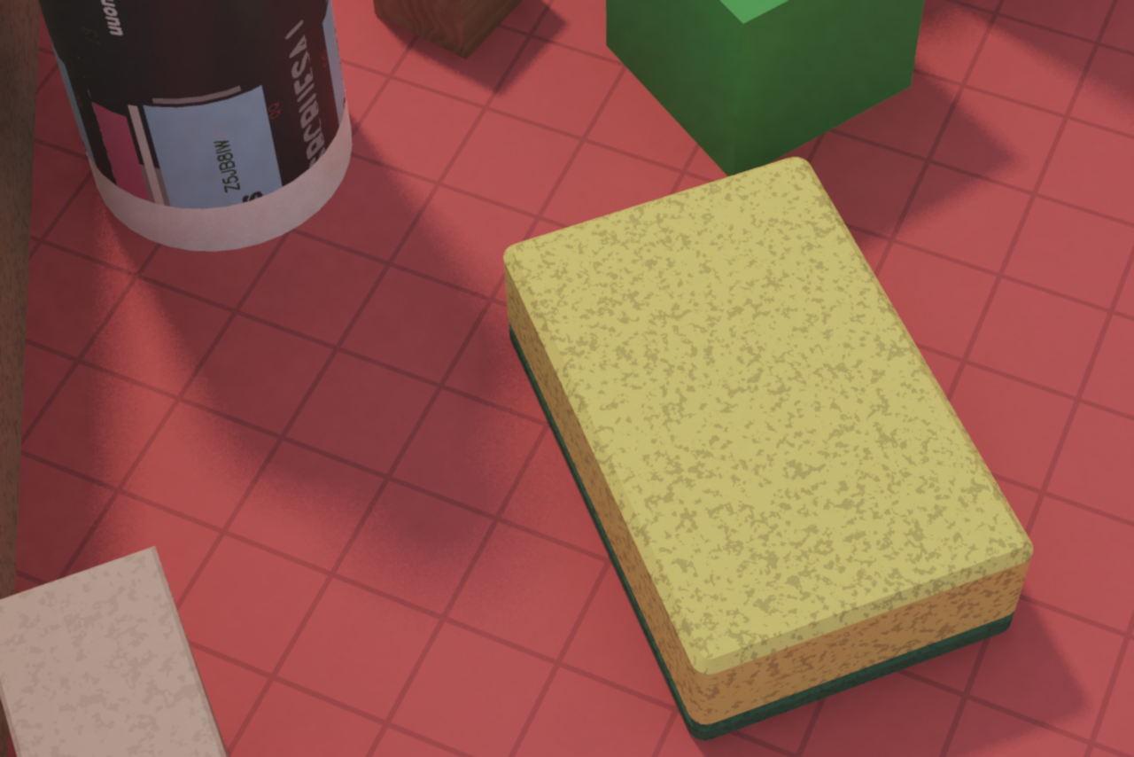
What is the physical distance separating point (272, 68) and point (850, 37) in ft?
0.42

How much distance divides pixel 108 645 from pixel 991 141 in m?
0.25

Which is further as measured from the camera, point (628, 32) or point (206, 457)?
point (628, 32)

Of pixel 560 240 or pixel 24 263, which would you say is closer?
pixel 560 240

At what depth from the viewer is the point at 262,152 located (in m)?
0.46

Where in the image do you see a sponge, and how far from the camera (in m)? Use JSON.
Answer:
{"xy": [761, 447], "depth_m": 0.413}

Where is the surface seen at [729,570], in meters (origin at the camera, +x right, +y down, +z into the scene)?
(0.030, 0.035, 0.398)

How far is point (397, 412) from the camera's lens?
456 millimetres

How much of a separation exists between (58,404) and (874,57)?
0.20 metres

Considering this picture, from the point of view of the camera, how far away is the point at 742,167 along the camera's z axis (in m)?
0.49

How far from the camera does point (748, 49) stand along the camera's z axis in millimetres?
455

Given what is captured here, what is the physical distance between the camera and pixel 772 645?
1.280 feet

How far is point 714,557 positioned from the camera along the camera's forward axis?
0.40 m

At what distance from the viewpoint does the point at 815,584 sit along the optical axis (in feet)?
1.30

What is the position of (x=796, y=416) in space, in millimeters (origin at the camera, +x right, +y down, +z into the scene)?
(44, 7, 417)

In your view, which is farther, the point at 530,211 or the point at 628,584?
the point at 530,211

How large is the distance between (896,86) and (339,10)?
13.4 cm

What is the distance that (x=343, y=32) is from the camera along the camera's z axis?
0.52 metres
